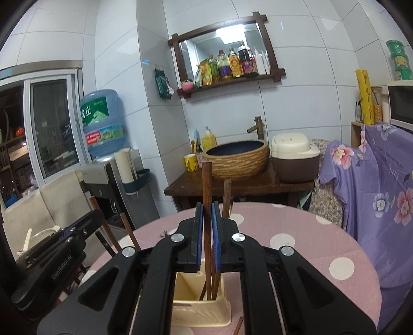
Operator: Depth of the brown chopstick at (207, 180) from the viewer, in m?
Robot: 0.114
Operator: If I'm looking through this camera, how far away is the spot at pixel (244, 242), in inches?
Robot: 2.9
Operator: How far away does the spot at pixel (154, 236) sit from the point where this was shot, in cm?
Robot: 48.6
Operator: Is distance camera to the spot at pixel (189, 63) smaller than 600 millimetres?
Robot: no
